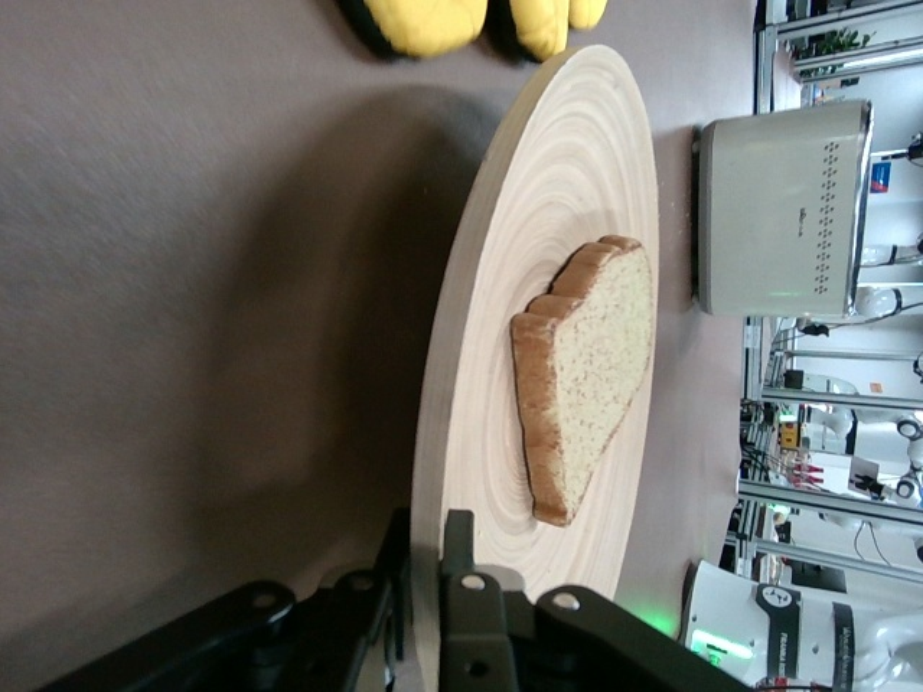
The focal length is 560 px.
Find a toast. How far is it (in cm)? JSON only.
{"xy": [584, 375], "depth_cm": 25.8}
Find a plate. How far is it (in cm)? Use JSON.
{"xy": [563, 216], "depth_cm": 25.0}
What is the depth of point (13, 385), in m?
0.109
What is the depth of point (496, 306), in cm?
21.3
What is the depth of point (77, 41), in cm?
11.5
